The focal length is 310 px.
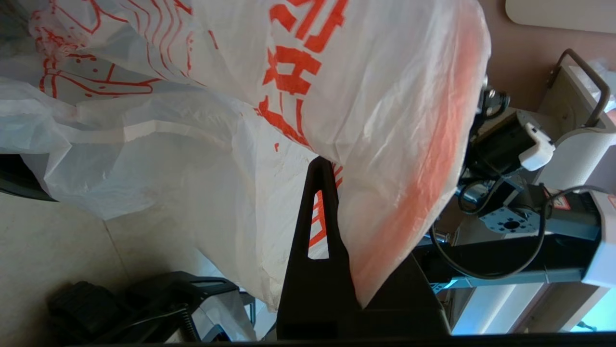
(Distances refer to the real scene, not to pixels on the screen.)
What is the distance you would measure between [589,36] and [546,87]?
129 millimetres

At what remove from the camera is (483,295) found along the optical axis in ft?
2.380

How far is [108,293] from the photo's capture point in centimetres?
55.5

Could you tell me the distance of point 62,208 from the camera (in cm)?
54.9

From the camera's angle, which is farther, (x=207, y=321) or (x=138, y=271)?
(x=138, y=271)

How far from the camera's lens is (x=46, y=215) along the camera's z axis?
0.527 m

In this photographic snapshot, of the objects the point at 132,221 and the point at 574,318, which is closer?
the point at 132,221

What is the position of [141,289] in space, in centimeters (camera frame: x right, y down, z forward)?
(-32.7, 22.1, 61.3)

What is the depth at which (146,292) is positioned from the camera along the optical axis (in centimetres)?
58.8

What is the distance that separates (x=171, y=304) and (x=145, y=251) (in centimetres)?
28.6

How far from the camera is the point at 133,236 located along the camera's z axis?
27.96 inches

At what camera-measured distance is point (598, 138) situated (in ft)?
1.604

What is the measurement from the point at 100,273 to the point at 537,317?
4.525ft

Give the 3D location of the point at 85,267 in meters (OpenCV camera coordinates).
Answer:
(-0.440, 0.179, 0.617)

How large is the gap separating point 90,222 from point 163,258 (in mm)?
240

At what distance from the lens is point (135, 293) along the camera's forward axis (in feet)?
1.964
